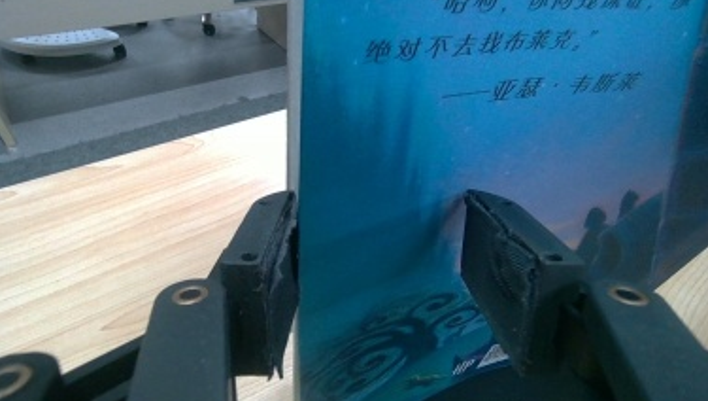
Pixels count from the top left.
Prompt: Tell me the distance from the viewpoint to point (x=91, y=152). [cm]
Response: 123.9 cm

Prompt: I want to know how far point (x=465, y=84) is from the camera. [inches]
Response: 4.5 in

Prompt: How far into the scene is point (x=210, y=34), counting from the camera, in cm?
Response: 193.2 cm

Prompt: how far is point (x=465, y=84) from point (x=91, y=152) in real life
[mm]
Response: 1417 mm

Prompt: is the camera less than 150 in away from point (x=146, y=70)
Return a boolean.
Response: true

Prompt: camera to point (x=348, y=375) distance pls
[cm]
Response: 14.5 cm

